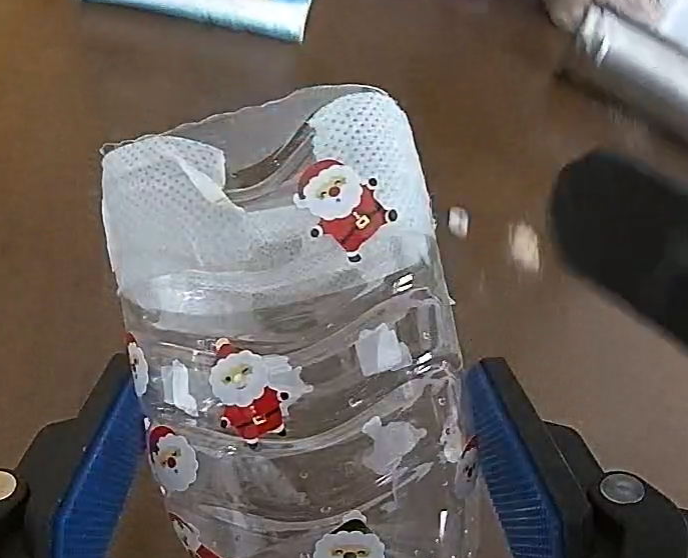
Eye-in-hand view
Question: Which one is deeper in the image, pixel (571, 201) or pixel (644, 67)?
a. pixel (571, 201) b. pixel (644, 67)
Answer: b. pixel (644, 67)

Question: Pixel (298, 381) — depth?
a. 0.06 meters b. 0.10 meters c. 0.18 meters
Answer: b. 0.10 meters

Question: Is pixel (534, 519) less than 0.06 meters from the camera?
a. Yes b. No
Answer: b. No

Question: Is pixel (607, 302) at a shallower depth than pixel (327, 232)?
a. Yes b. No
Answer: b. No

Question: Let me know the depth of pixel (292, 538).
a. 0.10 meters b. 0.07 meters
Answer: a. 0.10 meters

